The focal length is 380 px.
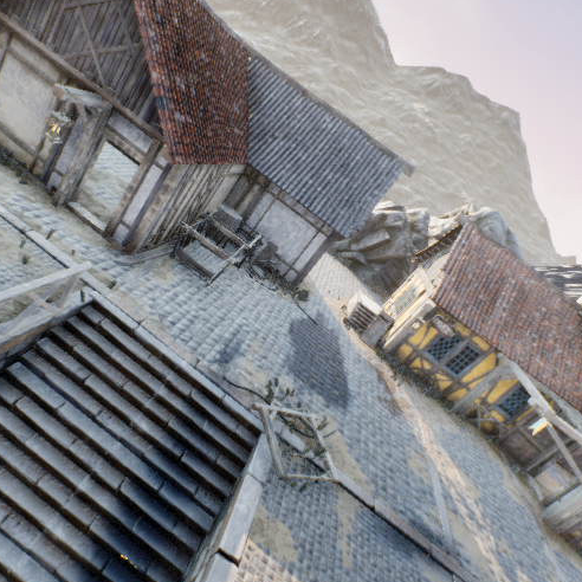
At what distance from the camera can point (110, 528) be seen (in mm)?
6399

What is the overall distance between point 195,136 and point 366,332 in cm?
998

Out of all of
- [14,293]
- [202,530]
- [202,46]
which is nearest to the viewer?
[14,293]

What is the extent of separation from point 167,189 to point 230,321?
3.74m

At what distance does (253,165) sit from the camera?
1247 centimetres

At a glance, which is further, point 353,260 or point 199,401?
point 353,260

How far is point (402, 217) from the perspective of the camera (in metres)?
23.2

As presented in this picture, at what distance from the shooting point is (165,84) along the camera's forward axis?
7.25m

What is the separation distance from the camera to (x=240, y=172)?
12989 mm

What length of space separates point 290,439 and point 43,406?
15.4 ft

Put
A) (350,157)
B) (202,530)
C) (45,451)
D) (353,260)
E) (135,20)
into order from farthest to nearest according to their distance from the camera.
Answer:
(353,260) → (350,157) → (135,20) → (202,530) → (45,451)

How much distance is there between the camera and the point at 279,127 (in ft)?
43.0

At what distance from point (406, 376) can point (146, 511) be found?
1064 cm

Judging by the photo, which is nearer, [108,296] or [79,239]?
[108,296]

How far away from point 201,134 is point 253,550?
837 cm

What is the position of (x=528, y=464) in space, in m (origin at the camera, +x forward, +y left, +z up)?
(14.65, -8.46, -6.12)

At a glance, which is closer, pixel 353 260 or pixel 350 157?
pixel 350 157

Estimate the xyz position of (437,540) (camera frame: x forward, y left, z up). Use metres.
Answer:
(8.79, -3.10, -5.27)

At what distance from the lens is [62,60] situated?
7800mm

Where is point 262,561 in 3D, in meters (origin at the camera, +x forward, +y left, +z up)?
(5.89, 0.45, -3.91)

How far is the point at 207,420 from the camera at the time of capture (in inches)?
300

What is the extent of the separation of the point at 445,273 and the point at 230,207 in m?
8.19

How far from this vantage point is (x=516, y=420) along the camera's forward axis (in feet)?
49.5
